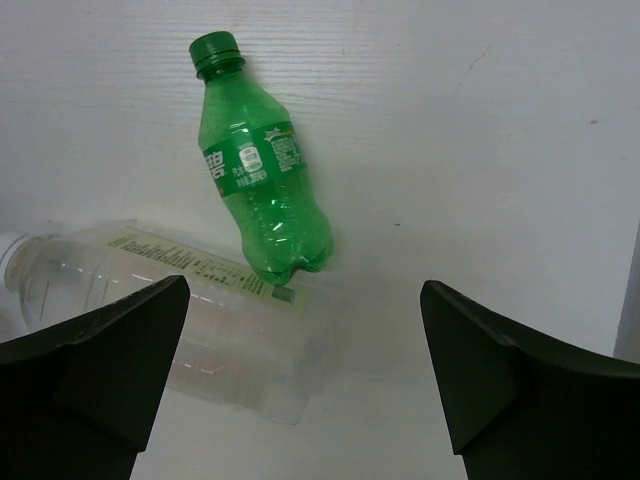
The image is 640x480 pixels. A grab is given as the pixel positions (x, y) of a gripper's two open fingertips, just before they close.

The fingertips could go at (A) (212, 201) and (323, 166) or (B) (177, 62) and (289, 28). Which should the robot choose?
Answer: A

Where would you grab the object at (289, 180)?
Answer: [[203, 183], [315, 140]]

